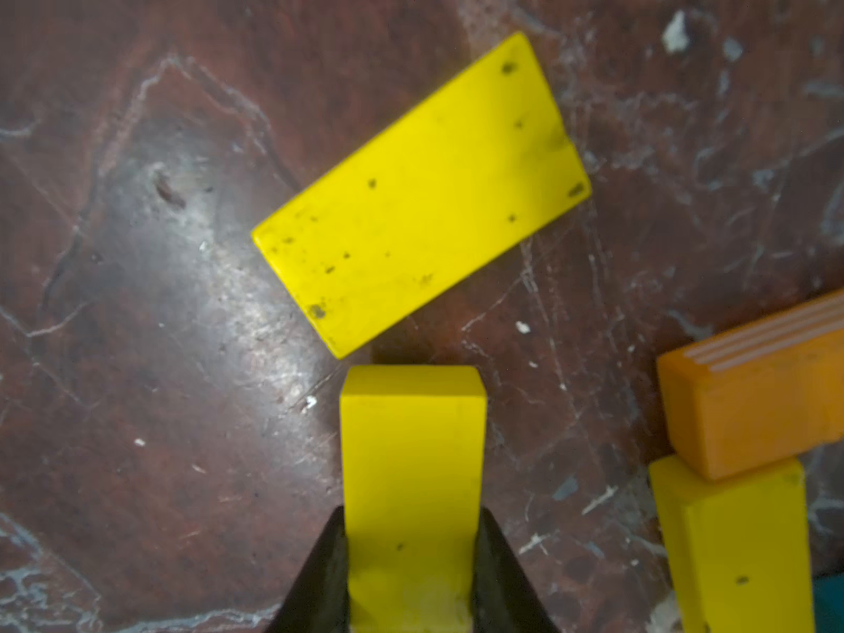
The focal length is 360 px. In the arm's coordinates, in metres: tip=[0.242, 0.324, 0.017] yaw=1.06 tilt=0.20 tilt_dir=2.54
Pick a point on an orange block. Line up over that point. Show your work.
Orange block: at (802, 393)
Where the gripper would land: (409, 521)
Offset right in the picture ≈ 0.090 m
Offset up in the picture ≈ 0.038 m
Picture right, in the arm's axes = (cos(yaw), sin(yaw)) = (cos(1.06), sin(1.06)) = (0.489, 0.872)
Picture up, in the arm's axes = (-sin(yaw), cos(yaw)) = (-0.872, 0.489)
Move = offset right · picture right + offset up · picture up = 0.090 · (0.489, 0.872) + 0.038 · (-0.872, 0.489) = (0.011, 0.097) m
Target = tip + move = (0.242, 0.324) + (0.011, 0.097) = (0.253, 0.421) m
Length of the move = √(0.011² + 0.097²) = 0.098 m
Lined up already (within 0.02 m)? 0.098 ≥ 0.02, so no
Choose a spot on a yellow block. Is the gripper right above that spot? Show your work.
Yellow block: at (411, 439)
Where the gripper would land: (409, 521)
Offset right in the picture ≈ 0.000 m
Offset up in the picture ≈ 0.032 m
Picture right, in the arm's axes = (cos(yaw), sin(yaw)) = (cos(1.06), sin(1.06)) = (0.489, 0.872)
Picture up, in the arm's axes = (-sin(yaw), cos(yaw)) = (-0.872, 0.489)
Move = offset right · picture right + offset up · picture up = 0.000 · (0.489, 0.872) + 0.032 · (-0.872, 0.489) = (-0.028, 0.016) m
Target = tip + move = (0.242, 0.324) + (-0.028, 0.016) = (0.214, 0.340) m
Length of the move = √((-0.028)² + 0.016²) = 0.032 m
Lined up (within 0.02 m)? 0.032 ≥ 0.02, so no
